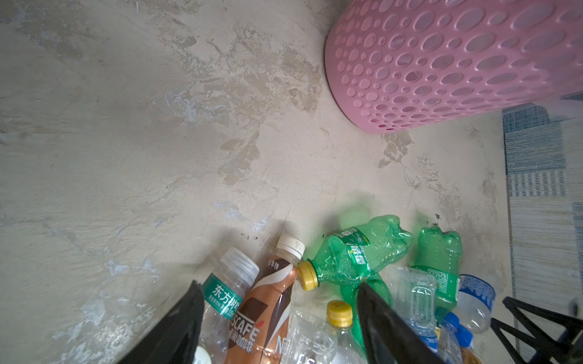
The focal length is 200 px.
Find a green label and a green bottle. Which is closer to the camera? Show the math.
Green label: pixel (221, 297), depth: about 18.5 cm
Green bottle: pixel (440, 253), depth: about 33.3 cm
Depths: 18.5 < 33.3
Answer: green label
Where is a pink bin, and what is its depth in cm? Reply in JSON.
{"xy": [426, 61], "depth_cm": 21.2}
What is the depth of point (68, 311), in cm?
17.0
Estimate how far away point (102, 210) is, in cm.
18.6
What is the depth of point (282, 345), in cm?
19.3
